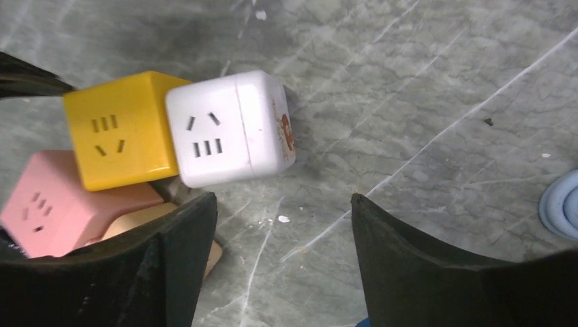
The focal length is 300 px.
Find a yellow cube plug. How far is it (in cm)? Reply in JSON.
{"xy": [115, 110], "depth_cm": 16.2}
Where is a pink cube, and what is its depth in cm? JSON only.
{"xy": [56, 216], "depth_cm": 17.1}
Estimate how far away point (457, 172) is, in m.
0.19
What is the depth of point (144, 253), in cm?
7.9
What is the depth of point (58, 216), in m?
0.17
